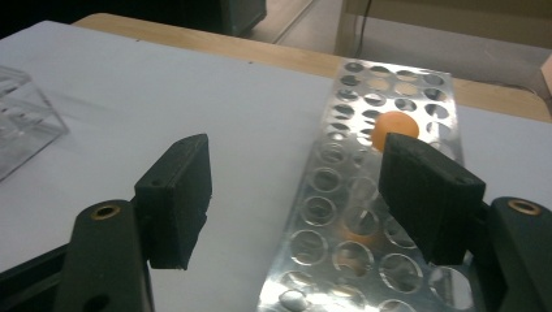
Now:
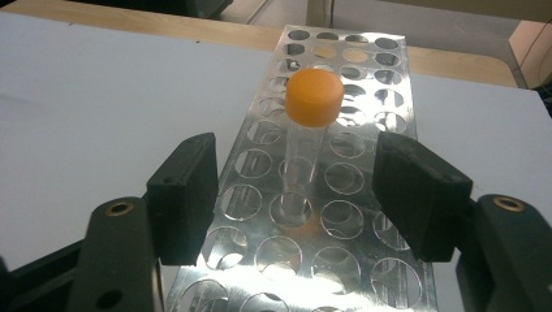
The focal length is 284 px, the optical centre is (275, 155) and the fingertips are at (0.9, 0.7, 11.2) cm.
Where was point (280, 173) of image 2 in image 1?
[348, 189]
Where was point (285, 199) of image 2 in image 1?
[354, 211]
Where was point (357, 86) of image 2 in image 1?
[409, 117]
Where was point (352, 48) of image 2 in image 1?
[402, 82]
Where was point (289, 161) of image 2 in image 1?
[359, 181]
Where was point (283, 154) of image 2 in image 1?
[350, 173]
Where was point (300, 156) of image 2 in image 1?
[366, 176]
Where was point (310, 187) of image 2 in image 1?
[374, 203]
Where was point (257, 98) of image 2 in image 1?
[323, 123]
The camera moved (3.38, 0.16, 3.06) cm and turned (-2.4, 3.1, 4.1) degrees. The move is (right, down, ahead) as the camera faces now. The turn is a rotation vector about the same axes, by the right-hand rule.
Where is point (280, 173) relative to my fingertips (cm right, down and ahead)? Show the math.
Same point in image 1: (348, 189)
Lens distortion: small
With the camera's turn undone = (348, 189) rotated by (2.4, -3.1, -4.1) degrees = (333, 172)
Parallax in x = 333 - 280 = 53 px
Pixels from centre = 333 - 275 = 58 px
Depth = (focal length × move right - pixels from centre × move ahead) / parallax = (284 × 3.38 - 58 × 3.06) / 53 = (959.92 - 177.48) / 53 = 782.44 / 53 = 14.8 cm
Right of the camera = (x - centre x) × depth / focal length = (280 - 275) × 14.8 / 284 = 0.3 cm
Down from the camera = (y - centre y) × depth / focal length = (173 - 155) × 14.8 / 284 = 0.9 cm
From the fingertips = (right, down, depth) - fingertips = (0.3, 0.9, 14.8) - (0.9, 0.7, 11.2) = (-0.6, 0.2, 3.6) cm
Is that point where the fingertips would close? no
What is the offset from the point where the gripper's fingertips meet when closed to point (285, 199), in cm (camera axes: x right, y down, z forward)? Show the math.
Same point in image 1: (354, 211)
Lens distortion: small
With the camera's turn undone = (354, 211) rotated by (2.4, -3.1, -4.1) degrees = (340, 193)
Parallax in x = 340 - 285 = 55 px
Pixels from centre = 340 - 275 = 65 px
Depth = (focal length × move right - pixels from centre × move ahead) / parallax = (284 × 3.38 - 65 × 3.06) / 55 = (959.92 - 198.9) / 55 = 761.02 / 55 = 13.8 cm
Right of the camera = (x - centre x) × depth / focal length = (285 - 275) × 13.8 / 284 = 0.5 cm
Down from the camera = (y - centre y) × depth / focal length = (199 - 155) × 13.8 / 284 = 2.1 cm
From the fingertips = (right, down, depth) - fingertips = (0.5, 2.1, 13.8) - (0.9, 0.7, 11.2) = (-0.4, 1.4, 2.6) cm
Is that point where the fingertips would close? no
